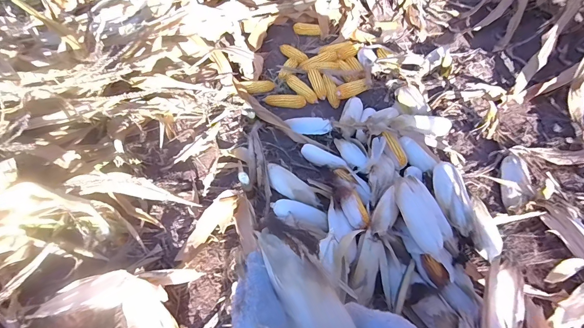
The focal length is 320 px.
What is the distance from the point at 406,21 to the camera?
1.62m

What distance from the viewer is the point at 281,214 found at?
2.997 ft

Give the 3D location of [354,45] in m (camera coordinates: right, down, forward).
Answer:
(0.293, -0.556, 1.486)

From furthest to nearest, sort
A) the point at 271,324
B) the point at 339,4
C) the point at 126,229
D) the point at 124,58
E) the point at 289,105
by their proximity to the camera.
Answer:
the point at 339,4 → the point at 289,105 → the point at 124,58 → the point at 126,229 → the point at 271,324

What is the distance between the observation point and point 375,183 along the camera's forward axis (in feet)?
3.04

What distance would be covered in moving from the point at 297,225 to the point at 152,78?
0.77 metres

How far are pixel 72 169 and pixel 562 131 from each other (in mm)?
1647

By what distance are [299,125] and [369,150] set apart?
1.005 feet

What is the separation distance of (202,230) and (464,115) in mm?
994

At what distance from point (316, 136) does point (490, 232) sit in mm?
621

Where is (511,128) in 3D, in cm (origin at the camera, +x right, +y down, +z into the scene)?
(76.6, -12.3, 111.2)

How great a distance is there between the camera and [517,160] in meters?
0.94

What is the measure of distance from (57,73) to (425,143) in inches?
43.24

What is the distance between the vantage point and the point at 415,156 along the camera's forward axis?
3.344 ft

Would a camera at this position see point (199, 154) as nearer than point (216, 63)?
Yes

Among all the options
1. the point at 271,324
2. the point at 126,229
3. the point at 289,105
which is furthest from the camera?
the point at 289,105

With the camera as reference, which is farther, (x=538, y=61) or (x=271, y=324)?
(x=538, y=61)

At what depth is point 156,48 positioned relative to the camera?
3.679 feet

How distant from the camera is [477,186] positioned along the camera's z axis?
95.6cm

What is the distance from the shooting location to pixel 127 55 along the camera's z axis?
1.09m

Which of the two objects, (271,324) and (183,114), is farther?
(183,114)

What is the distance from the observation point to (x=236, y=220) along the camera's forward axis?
0.90 m

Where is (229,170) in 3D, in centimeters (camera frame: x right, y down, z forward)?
(-21.6, 2.2, 110.3)
